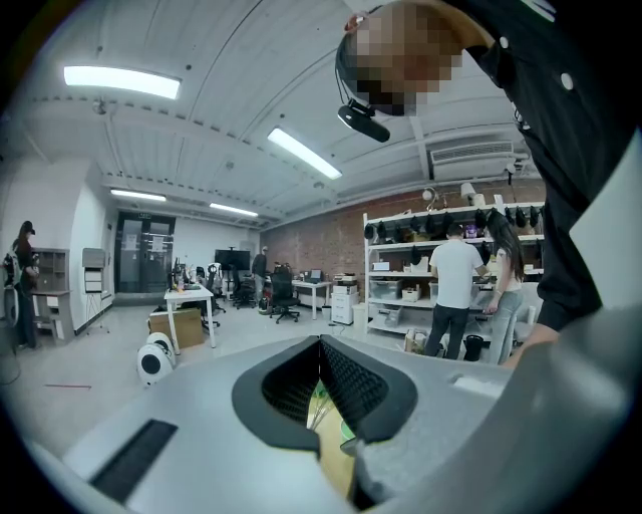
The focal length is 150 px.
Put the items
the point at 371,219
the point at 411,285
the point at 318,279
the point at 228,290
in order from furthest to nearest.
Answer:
the point at 228,290 > the point at 318,279 > the point at 371,219 > the point at 411,285

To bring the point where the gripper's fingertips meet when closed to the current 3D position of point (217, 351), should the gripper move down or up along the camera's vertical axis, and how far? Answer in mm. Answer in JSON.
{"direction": "down", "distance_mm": 1203}

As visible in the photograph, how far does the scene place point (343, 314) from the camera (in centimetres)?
283.5

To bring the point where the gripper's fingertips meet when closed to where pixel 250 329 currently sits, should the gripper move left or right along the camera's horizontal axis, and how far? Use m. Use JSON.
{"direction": "left", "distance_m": 1.295}

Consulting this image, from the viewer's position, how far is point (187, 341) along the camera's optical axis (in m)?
1.54

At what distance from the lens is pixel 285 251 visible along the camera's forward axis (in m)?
4.90

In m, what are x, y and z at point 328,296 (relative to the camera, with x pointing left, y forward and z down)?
(-0.206, 3.639, 0.895)

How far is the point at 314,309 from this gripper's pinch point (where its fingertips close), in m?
3.27

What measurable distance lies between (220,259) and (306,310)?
3466 millimetres

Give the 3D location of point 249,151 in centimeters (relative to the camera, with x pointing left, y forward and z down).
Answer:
(105.8, 186.7, -163.3)

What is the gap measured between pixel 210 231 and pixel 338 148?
15.634 feet

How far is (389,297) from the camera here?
7.310 ft

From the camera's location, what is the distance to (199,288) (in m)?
2.06

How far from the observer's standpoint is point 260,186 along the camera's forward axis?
3133 mm

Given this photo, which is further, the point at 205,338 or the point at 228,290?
the point at 228,290

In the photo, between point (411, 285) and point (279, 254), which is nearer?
point (411, 285)

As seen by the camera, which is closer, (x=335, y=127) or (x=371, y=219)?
(x=335, y=127)

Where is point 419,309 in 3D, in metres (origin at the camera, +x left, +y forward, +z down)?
(-1.789, 2.374, 0.893)

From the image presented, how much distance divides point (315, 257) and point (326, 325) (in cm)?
184.4

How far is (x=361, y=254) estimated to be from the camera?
322.5 centimetres

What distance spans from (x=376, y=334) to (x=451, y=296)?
5.086 feet

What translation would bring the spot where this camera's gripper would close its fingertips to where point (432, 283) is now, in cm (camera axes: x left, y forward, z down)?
(-149.5, 163.5, 26.1)

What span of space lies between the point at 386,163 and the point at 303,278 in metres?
3.24

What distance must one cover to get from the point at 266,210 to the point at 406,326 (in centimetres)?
464.0

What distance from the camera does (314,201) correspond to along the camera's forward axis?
13.246 ft

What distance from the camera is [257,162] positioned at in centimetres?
203.5

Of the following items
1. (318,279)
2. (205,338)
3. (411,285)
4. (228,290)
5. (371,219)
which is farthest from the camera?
(228,290)
